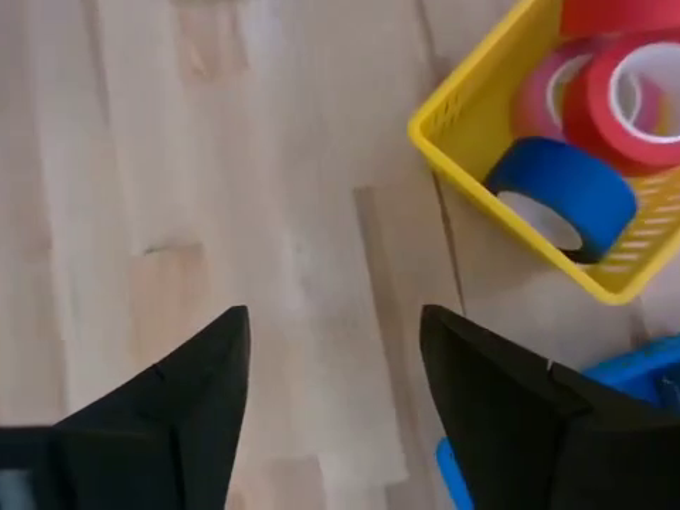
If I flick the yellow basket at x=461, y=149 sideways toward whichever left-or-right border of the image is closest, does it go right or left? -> Right
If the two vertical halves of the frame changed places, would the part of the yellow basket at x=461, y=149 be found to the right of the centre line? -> No
